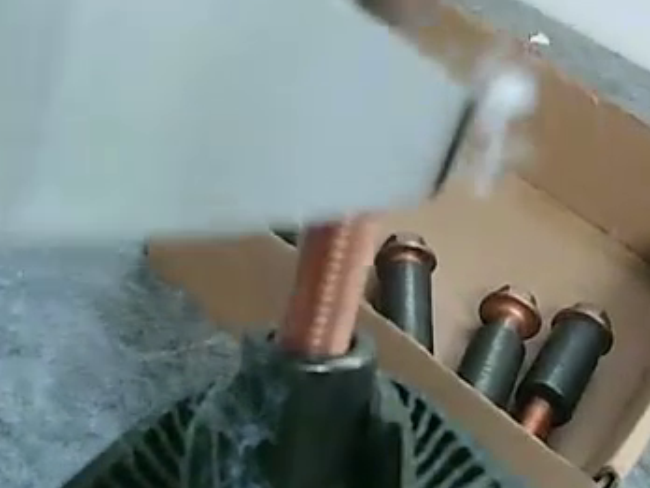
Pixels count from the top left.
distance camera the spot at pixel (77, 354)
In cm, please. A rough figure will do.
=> 24 cm
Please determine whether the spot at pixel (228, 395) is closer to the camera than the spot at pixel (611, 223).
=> yes
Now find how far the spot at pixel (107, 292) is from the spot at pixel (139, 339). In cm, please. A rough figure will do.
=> 2 cm
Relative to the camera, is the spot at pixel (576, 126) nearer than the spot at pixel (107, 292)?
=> no
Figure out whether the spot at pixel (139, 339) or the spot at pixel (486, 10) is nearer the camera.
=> the spot at pixel (139, 339)
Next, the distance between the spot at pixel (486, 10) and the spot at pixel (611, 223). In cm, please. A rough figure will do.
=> 17 cm
